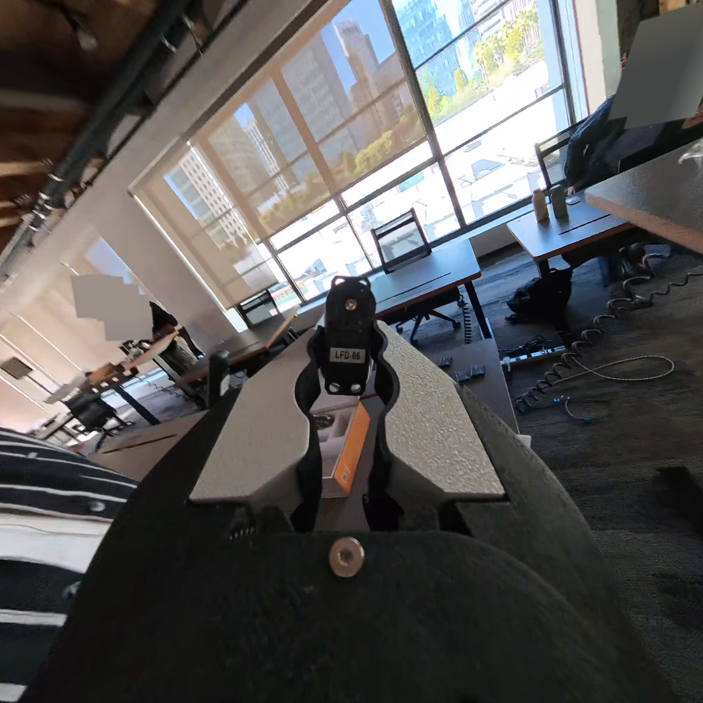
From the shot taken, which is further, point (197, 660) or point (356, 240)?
point (356, 240)

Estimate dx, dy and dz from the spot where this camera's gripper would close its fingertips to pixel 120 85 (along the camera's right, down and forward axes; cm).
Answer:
(-195.8, -224.4, 234.6)

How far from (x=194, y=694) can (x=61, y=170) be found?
15.556 ft

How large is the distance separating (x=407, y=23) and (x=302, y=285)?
2964 millimetres

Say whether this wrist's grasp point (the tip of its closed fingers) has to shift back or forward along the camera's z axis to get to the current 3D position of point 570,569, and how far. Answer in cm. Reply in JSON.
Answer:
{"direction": "back", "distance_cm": 10.1}

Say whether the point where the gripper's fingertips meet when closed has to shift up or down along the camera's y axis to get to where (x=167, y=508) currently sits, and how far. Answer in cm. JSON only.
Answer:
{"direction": "down", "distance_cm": 4.6}

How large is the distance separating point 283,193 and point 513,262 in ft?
9.343

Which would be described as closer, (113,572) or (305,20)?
(113,572)

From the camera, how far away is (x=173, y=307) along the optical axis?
15.934ft

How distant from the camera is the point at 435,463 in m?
0.070

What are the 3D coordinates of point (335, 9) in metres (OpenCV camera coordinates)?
(-0.145, -3.104, 2.678)

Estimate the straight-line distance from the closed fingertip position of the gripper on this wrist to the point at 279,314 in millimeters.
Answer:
2851

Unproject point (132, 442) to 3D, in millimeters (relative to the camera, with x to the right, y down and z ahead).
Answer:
(-1430, 591, 1924)

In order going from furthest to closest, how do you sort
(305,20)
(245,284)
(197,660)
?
(245,284), (305,20), (197,660)

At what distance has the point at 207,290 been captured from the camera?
4.559 m

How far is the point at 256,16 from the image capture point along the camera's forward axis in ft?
8.719

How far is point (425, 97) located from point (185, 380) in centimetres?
361.8

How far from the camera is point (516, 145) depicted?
3.051 metres

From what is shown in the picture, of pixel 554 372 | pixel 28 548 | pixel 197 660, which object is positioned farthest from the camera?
pixel 554 372

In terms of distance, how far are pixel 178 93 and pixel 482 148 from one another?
3.271 metres

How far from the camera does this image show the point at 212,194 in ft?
12.627

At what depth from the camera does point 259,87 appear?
3177 millimetres

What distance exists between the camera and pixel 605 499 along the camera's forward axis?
1.100 m

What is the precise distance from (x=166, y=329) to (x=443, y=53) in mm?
4029

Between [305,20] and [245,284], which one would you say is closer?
[305,20]

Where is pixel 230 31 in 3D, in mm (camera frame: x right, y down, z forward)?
(-1127, -2983, 2748)

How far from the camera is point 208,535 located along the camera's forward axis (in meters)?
0.057
